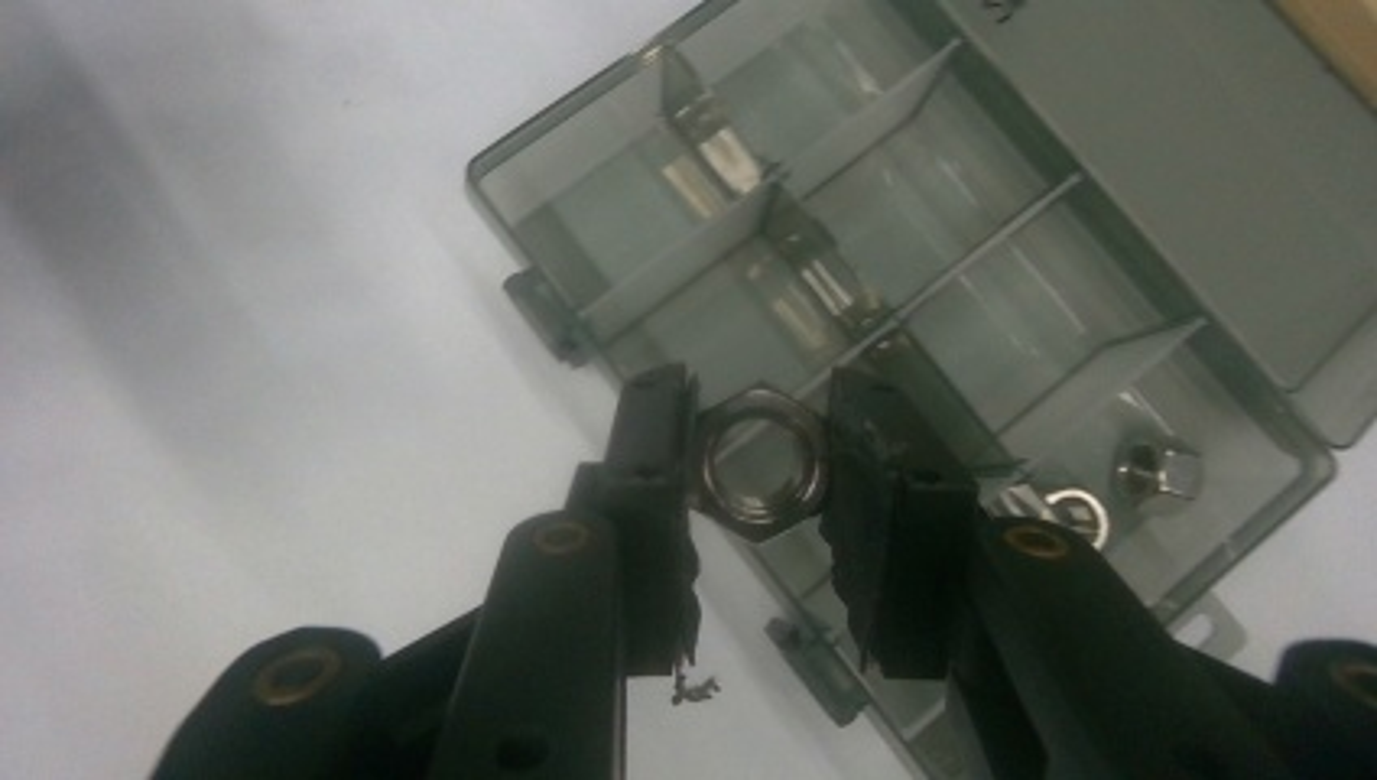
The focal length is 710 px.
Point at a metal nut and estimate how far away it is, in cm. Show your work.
Location: (1161, 469)
Opposite edges: (1159, 443), (1159, 515)
Size in the image = 515 − 443 = 72 px
True size ≈ 2.1 cm
Distance from the camera = focal length × true size / size in the image = 710 × 2.1 / 72 = 20.7 cm
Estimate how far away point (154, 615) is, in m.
0.199
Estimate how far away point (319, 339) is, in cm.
21.1
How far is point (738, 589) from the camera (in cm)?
20.6
